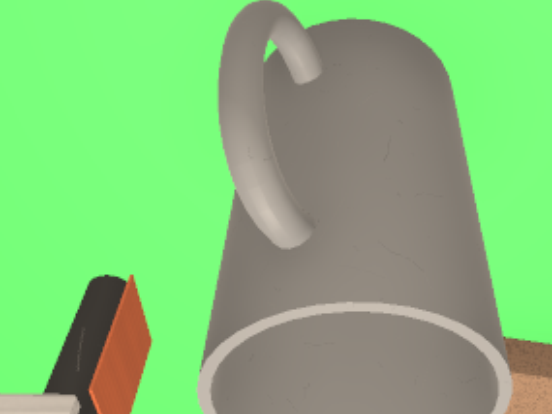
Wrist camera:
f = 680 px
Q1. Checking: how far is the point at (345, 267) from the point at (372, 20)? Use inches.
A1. It comes to 4.1 inches.

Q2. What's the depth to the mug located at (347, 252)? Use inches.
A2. Close to 5.8 inches.

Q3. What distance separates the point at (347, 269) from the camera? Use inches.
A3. It's 5.7 inches away.

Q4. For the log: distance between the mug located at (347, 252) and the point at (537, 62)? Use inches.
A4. 4.8 inches or so.

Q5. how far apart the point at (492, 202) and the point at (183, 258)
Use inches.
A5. Best guess: 5.3 inches.

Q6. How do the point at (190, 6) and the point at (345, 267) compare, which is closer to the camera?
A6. The point at (345, 267).

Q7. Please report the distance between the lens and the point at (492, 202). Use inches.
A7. 10.7 inches from the camera.

